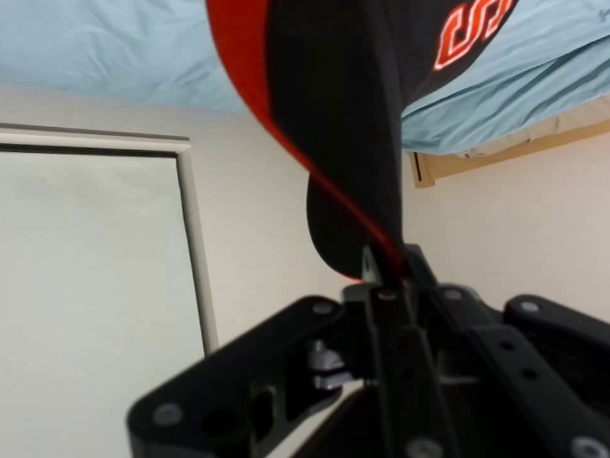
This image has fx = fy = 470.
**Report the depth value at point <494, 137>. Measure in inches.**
55.2 in

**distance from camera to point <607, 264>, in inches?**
58.2 in

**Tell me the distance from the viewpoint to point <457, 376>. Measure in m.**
0.110 m

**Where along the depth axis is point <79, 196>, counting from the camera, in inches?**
52.4 in

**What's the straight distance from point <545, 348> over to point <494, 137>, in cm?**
141.9 cm

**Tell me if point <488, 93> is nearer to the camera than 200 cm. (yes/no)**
yes

